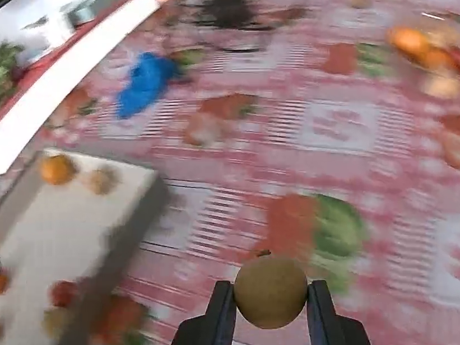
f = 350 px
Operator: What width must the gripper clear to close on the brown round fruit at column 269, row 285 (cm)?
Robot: 2.5
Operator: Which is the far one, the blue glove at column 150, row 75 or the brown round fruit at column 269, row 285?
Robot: blue glove
